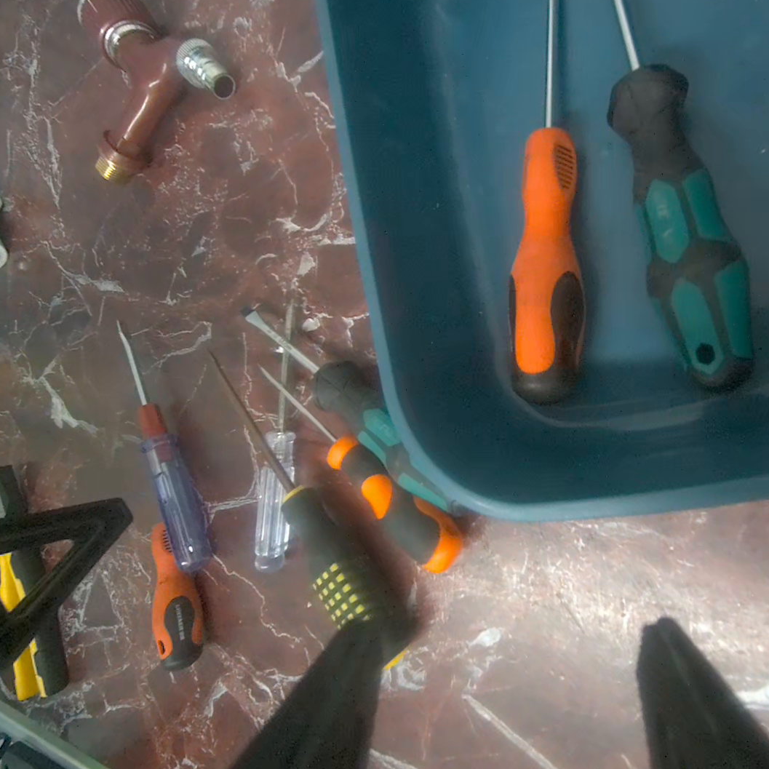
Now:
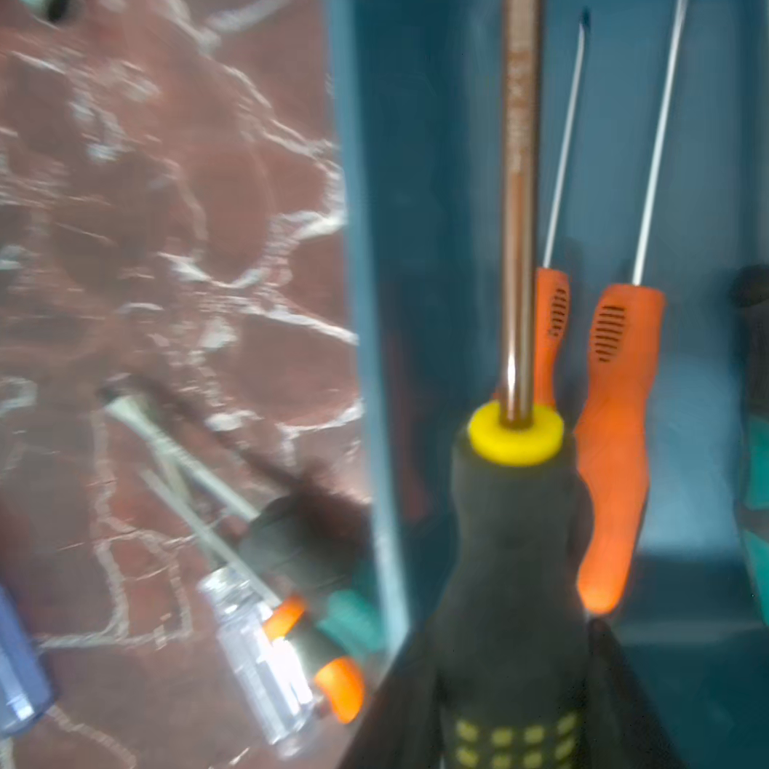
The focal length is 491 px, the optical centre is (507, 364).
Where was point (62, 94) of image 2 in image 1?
[228, 138]
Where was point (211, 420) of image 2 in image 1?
[304, 324]
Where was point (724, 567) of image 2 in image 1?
[664, 364]
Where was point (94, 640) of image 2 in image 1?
[242, 502]
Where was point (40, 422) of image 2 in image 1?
[215, 348]
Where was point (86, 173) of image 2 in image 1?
[238, 182]
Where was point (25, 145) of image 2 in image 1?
[210, 175]
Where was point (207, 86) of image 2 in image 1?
[297, 108]
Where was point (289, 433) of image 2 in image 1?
[349, 323]
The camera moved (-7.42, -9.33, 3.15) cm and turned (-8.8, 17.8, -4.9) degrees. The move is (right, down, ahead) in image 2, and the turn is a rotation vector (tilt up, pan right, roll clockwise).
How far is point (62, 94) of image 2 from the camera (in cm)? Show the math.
Same point in image 1: (228, 138)
Lens distortion: small, but non-square pixels can throw off triangulation
Estimated depth ≈ 18.1 cm
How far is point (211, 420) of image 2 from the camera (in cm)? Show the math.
Same point in image 1: (304, 324)
Lens distortion: small
Corrected for the turn = (304, 324) rotated by (8.8, -17.8, 4.9) degrees = (90, 199)
Disparity in y = 199 - 420 = -221 px
Pixels from centre = 199 - 364 = -165 px
Depth = (focal length × move down - pixels from centre × move ahead) / disparity = (491 × (-9.33) - (-165) × 3.15) / (-221) = (-4581.03 - (-519.75)) / (-221) = -4061.28 / (-221) = 18.4 cm
